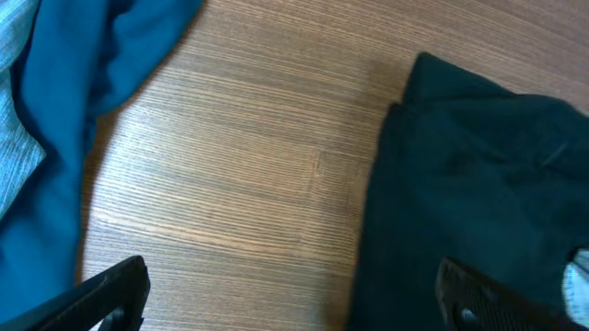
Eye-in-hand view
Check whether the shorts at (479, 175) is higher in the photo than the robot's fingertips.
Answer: Yes.
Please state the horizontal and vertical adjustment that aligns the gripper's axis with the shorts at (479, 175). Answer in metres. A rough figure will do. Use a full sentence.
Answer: To center the shorts at (479, 175) on the tool axis, the gripper moves 0.18 m right and 0.06 m down.
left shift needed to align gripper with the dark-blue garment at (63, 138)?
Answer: Yes
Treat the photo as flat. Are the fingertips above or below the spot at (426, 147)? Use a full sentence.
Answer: In the photo, the fingertips are below the spot at (426, 147).
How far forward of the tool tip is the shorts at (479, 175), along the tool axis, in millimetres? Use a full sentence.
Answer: To be level with the shorts at (479, 175), the gripper must still advance 184 mm.
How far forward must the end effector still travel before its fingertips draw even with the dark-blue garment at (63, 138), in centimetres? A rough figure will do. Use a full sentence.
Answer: Along the tool axis, the dark-blue garment at (63, 138) sits beyond the tool tip by 12 cm.
